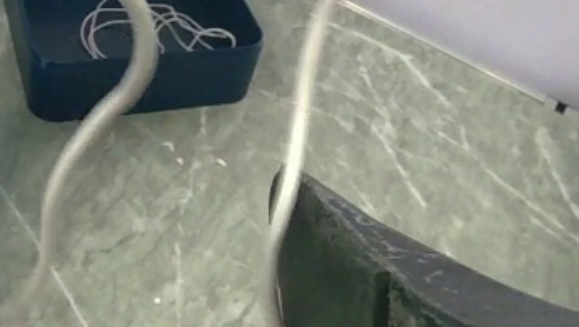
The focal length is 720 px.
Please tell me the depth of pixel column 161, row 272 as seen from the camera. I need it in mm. 471
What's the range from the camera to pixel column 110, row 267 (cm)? 46.2
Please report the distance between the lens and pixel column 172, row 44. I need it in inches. 24.2
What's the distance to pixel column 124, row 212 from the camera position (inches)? 19.4
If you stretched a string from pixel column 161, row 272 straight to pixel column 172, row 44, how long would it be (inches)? 8.9
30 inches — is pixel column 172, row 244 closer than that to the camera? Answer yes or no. yes
